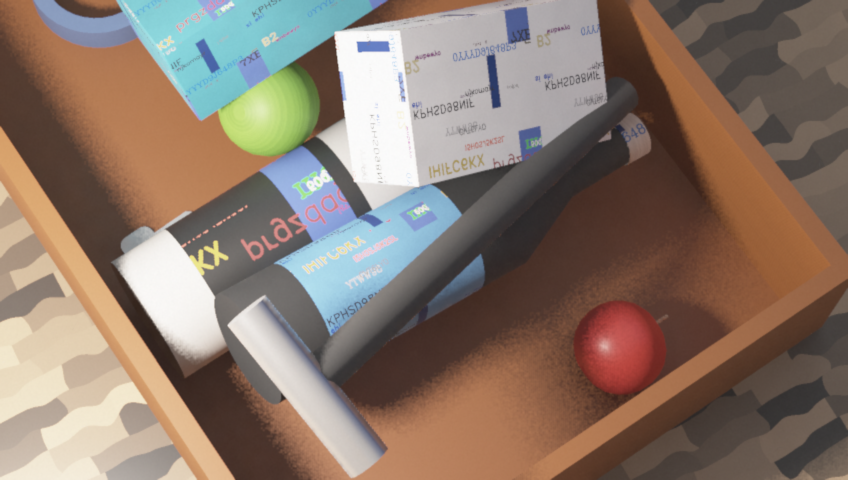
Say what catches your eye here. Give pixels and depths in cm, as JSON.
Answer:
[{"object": "hammer", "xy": [408, 293], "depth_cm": 122.7}]

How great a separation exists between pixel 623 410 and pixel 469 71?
0.732 feet

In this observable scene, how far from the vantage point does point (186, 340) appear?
4.363 feet

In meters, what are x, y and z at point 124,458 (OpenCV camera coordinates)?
(-0.194, 0.142, 1.381)

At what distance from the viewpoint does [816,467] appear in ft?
4.550

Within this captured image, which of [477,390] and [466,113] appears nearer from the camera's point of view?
[466,113]

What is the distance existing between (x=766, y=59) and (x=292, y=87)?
13.72 inches

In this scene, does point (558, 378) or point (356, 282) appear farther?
point (558, 378)

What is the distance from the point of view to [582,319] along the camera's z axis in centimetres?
137.3

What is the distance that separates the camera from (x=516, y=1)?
4.436ft

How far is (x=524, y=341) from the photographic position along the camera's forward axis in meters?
1.409

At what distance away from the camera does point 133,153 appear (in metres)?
1.448

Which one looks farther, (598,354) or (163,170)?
(163,170)

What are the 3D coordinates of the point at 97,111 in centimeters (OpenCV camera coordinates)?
(-22.4, -8.8, 145.7)

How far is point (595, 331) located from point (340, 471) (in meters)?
0.189

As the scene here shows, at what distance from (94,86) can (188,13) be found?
0.598 feet

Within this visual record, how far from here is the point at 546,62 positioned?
4.310 feet

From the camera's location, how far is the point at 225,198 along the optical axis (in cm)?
135.9
